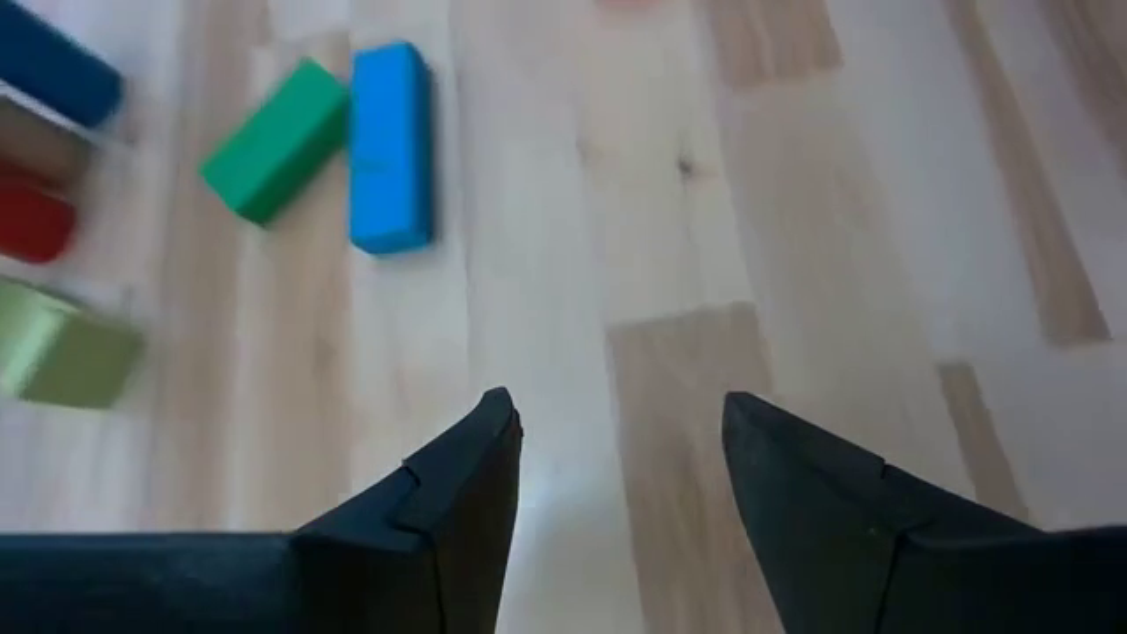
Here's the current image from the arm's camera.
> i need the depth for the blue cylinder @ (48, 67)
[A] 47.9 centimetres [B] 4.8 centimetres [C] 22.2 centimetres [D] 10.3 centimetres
[C] 22.2 centimetres
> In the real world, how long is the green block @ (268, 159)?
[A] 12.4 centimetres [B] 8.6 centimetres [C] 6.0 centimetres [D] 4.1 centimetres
[C] 6.0 centimetres
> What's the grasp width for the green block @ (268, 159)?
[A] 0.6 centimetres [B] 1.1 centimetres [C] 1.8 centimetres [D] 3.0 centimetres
[D] 3.0 centimetres
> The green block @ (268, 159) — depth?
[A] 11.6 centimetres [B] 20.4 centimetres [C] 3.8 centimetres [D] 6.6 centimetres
[B] 20.4 centimetres
